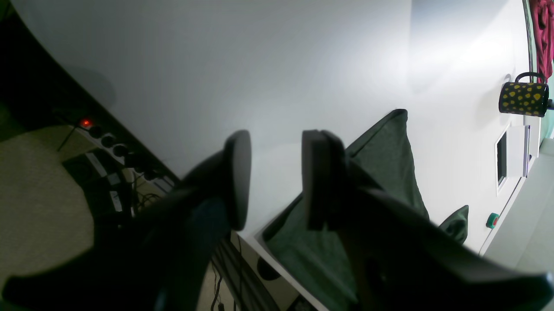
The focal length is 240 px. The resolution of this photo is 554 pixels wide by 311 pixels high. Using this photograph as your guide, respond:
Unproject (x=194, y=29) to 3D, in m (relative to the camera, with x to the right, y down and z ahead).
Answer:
(-0.080, -0.119, 0.217)

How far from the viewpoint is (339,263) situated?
0.37 meters

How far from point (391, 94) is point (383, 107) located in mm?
26

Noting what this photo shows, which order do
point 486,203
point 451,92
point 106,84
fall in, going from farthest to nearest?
point 486,203, point 451,92, point 106,84

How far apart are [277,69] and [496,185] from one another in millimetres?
787

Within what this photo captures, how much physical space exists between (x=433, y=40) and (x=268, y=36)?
1.030ft

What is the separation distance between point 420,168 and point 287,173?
30.0cm

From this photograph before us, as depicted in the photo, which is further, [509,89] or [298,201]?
[509,89]

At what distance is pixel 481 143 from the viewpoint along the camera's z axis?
0.58m

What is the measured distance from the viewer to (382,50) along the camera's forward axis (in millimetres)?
341

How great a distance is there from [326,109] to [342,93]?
0.110ft

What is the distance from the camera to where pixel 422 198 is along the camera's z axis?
1.563ft

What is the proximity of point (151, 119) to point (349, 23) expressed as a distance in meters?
0.26

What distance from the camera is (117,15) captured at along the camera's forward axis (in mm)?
185

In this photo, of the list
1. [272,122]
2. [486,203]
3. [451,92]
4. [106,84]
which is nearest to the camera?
[106,84]

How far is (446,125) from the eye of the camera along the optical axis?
47.3 centimetres

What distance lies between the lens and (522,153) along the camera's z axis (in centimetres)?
71.8

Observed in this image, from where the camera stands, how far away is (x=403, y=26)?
0.35 meters

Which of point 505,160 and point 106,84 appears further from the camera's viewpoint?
point 505,160

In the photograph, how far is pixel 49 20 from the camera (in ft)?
0.54

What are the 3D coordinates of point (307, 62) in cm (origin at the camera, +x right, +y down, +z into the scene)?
(3.1, -11.6, 28.4)

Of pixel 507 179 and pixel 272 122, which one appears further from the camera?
pixel 507 179

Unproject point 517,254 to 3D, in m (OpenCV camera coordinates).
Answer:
(0.784, 0.321, 0.764)
